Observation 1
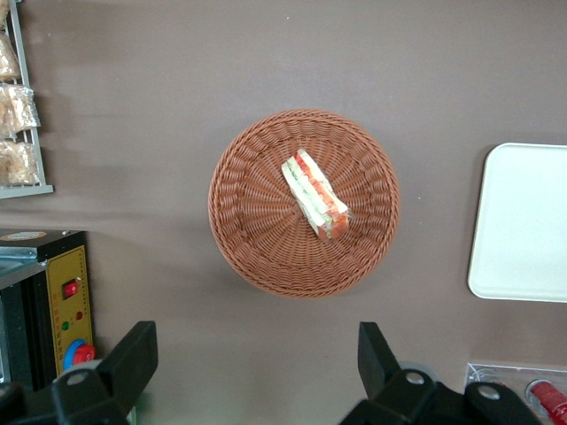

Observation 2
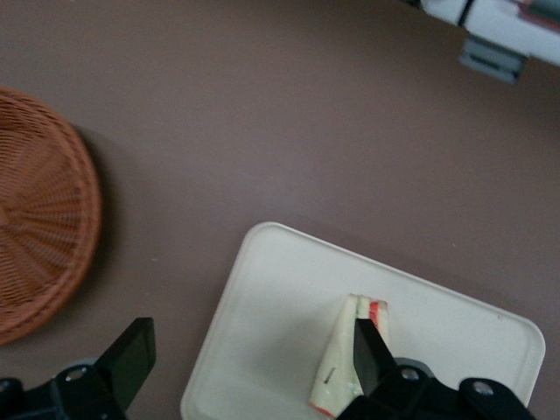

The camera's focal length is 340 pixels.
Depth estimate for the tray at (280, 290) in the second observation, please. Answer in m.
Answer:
0.405 m
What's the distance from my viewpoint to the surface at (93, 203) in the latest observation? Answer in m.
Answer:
0.368 m
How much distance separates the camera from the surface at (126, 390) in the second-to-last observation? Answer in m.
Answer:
0.120 m
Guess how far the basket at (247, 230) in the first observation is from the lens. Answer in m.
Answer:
0.578 m
